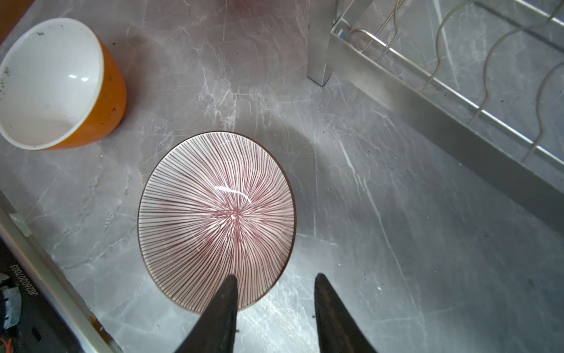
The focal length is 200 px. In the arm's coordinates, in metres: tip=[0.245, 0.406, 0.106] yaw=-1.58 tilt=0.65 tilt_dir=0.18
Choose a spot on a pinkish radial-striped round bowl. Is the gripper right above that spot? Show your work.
Pinkish radial-striped round bowl: pixel (216, 226)
Where the gripper would land: (283, 267)
Offset right in the image ≈ -0.067 m
Offset up in the image ≈ 0.019 m
Image right, in the arm's axes = (cos(yaw), sin(yaw)) = (cos(-1.58), sin(-1.58)) = (-0.009, -1.000)
Image up, in the arm's axes = (-sin(yaw), cos(yaw)) = (1.000, -0.009)
Move = offset right × image right + offset up × image up = -0.067 × (-0.009, -1.000) + 0.019 × (1.000, -0.009) = (0.020, 0.067) m
Target = tip + move = (0.245, 0.406) + (0.020, 0.067) = (0.265, 0.473) m
Distance to move = √(0.020² + 0.067²) = 0.070 m
Lined up (within 0.02 m)? 0.070 ≥ 0.02, so no
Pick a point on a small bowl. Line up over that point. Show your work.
Small bowl: pixel (63, 94)
Where the gripper would land: (283, 267)
Offset right in the image ≈ -0.247 m
Offset up in the image ≈ 0.148 m
Image right, in the arm's axes = (cos(yaw), sin(yaw)) = (cos(-1.58), sin(-1.58)) = (-0.009, -1.000)
Image up, in the arm's axes = (-sin(yaw), cos(yaw)) = (1.000, -0.009)
Move = offset right × image right + offset up × image up = -0.247 × (-0.009, -1.000) + 0.148 × (1.000, -0.009) = (0.150, 0.246) m
Target = tip + move = (0.245, 0.406) + (0.150, 0.246) = (0.395, 0.652) m
Distance to move = √(0.150² + 0.246²) = 0.288 m
Already lined up (within 0.02 m)? 0.288 ≥ 0.02, so no
